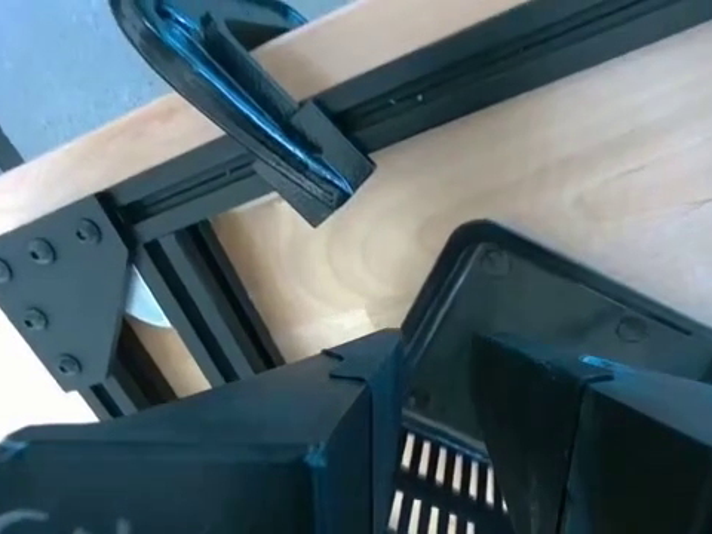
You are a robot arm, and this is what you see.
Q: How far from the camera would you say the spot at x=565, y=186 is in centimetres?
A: Around 15.0 cm
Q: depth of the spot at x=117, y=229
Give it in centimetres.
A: Around 15.5 cm
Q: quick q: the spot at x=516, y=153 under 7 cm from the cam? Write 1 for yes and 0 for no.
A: 0
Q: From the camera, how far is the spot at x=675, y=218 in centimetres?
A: Around 14.7 cm
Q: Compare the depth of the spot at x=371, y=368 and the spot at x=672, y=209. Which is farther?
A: The spot at x=672, y=209
